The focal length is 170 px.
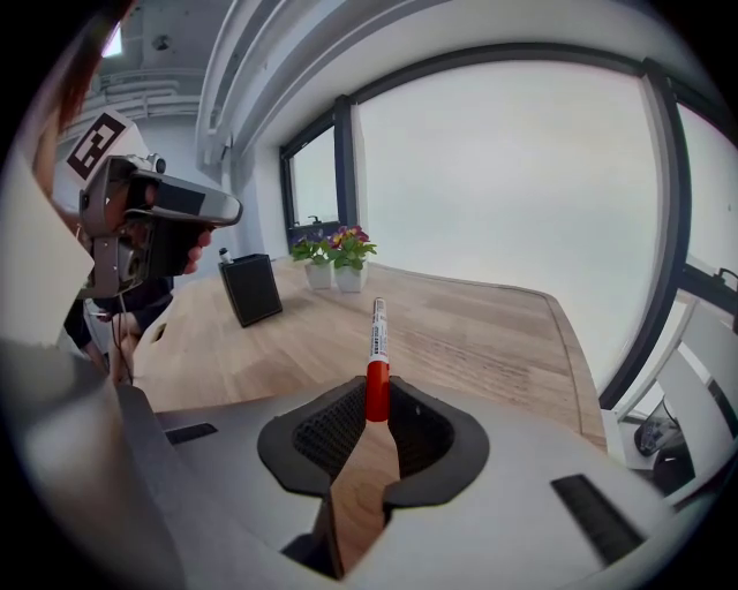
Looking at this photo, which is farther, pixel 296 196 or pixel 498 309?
pixel 296 196

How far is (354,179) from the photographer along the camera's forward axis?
975mm

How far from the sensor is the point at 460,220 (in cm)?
71.7

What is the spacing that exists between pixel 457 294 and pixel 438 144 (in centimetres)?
75.6

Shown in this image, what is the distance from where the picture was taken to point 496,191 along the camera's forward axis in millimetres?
576

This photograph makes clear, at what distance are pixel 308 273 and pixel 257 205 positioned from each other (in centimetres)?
150.7

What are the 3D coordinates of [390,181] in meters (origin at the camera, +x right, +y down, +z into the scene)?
(0.066, -0.625, 0.867)

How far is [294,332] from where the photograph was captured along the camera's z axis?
0.259 metres

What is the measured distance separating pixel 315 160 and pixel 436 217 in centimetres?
109.0

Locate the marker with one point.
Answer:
(377, 327)

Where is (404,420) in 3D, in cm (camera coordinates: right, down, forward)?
(1.4, 6.9, 8.2)

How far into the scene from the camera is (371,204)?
3.274 ft

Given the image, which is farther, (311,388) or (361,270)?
(361,270)

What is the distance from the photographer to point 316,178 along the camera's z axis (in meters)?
1.194

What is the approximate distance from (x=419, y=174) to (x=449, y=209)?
0.239 metres

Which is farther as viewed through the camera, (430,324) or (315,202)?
(315,202)

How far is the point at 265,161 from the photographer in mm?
1227

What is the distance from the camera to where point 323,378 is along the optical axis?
175 millimetres

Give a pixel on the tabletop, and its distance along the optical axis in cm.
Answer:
(486, 335), 22.6 cm
